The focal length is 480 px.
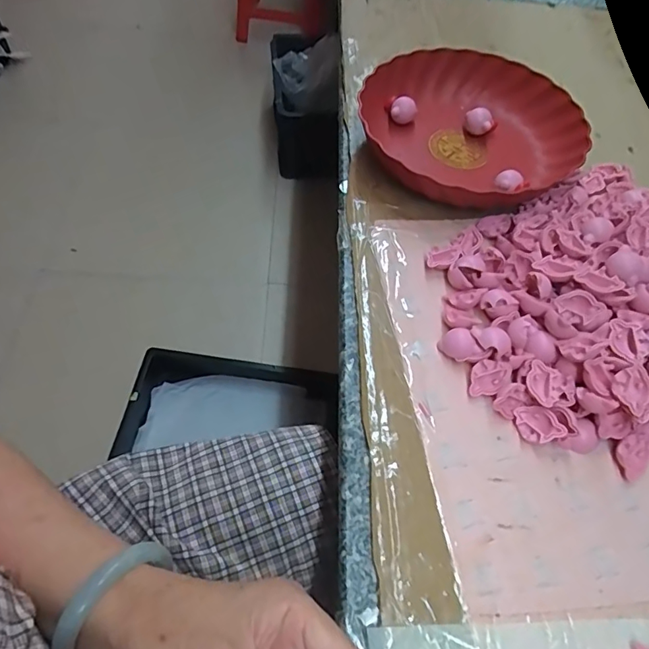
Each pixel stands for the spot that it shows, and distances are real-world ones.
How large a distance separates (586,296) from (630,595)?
8.76 inches

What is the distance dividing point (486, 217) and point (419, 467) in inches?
10.97

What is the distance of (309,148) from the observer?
1.536 metres

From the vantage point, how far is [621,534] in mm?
354

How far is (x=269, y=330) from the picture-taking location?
1.490 metres

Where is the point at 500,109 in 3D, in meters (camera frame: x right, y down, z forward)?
(0.219, -0.268, 0.598)

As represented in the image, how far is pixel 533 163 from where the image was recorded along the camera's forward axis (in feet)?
1.802

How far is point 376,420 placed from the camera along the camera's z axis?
385mm

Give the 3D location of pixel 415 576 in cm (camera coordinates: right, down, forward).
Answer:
(6.2, 17.2, 32.7)

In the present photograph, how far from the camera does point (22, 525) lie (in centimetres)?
26.0

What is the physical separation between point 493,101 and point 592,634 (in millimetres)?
564

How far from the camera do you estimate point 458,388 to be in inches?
15.75

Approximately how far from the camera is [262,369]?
115.6 cm

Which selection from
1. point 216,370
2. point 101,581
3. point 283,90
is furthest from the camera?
point 283,90

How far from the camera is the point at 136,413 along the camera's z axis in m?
1.138

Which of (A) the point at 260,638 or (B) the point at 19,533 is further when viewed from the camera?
(B) the point at 19,533

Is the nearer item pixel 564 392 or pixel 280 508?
pixel 564 392

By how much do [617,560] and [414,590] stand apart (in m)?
0.151

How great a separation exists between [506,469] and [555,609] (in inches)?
3.71

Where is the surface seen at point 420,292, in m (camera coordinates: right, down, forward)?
(0.091, -0.030, 0.455)

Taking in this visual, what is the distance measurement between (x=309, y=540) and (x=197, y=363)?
0.773 m

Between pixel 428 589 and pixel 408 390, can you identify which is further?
pixel 408 390

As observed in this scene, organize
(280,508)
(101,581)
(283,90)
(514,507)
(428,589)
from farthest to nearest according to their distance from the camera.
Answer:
1. (283,90)
2. (280,508)
3. (514,507)
4. (428,589)
5. (101,581)
